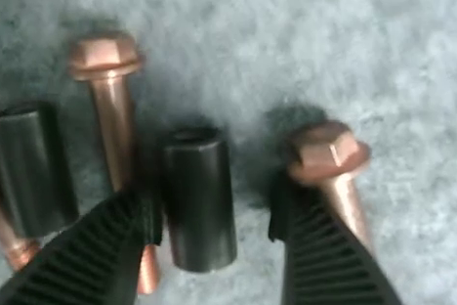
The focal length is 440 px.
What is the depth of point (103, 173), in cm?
11.0
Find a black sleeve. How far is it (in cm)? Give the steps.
Location: (198, 198)
Edge pixels: (189, 126), (201, 272)
Apparent size = sqrt((201 - 189)**2 + (272 - 126)**2) = 146 px
True size ~ 3.5 cm
Distance from the camera = focal length * true size / apparent size = 440 * 3.5 / 146 = 10.5 cm
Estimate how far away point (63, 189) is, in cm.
10.9
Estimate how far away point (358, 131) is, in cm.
10.0
